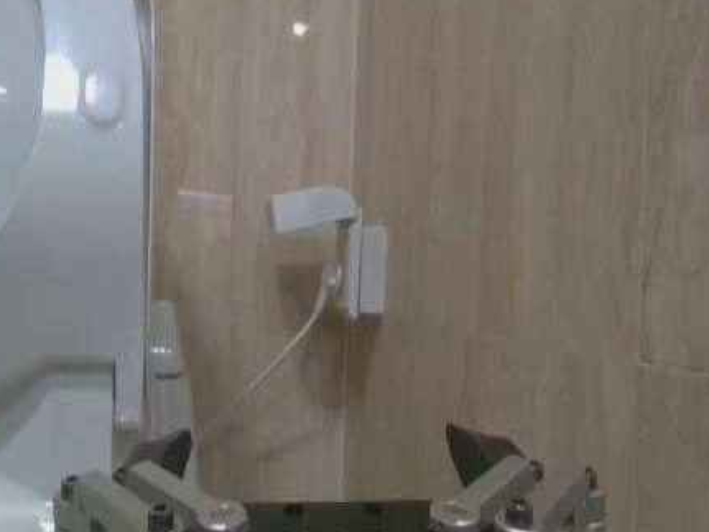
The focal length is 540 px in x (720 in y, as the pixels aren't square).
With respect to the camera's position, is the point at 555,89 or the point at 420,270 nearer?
the point at 555,89

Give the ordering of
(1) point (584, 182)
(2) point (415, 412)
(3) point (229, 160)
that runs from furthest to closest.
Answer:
1. (3) point (229, 160)
2. (2) point (415, 412)
3. (1) point (584, 182)

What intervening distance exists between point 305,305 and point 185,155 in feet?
0.838

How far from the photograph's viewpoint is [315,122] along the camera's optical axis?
2.813ft

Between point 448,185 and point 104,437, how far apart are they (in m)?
0.379

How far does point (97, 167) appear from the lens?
402 millimetres

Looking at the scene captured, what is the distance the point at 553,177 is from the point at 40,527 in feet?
1.442

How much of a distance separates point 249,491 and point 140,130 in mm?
521

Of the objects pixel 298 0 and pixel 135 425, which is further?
pixel 298 0

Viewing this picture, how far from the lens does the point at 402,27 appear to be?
716 mm

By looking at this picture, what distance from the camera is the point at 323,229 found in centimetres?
83.6

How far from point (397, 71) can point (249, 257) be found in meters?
0.306

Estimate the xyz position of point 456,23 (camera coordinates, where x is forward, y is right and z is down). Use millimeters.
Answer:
(578, 106, -191)

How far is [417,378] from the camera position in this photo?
2.017 feet

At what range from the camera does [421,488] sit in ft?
1.913

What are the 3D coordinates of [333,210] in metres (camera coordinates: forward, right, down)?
(0.730, -0.030, -0.057)

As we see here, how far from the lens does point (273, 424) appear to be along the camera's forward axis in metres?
0.825

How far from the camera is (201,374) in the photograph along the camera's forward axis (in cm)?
80.2

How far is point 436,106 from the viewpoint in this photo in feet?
1.995

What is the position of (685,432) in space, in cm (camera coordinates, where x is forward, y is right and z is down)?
(30.0, 17.6, 6.7)

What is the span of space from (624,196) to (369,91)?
51.3cm

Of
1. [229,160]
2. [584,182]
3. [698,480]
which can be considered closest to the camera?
[698,480]

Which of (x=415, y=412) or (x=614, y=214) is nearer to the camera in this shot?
(x=614, y=214)
